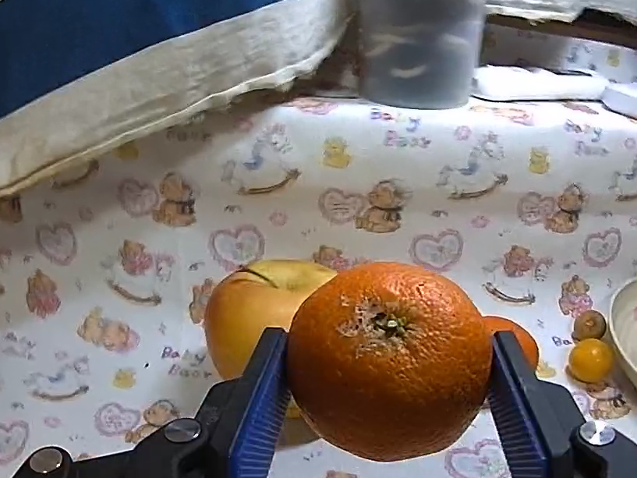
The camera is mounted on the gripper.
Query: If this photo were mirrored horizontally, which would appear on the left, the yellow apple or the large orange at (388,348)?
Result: The large orange
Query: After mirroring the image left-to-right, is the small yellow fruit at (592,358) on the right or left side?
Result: Left
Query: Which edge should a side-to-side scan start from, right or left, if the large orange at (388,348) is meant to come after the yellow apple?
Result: Left
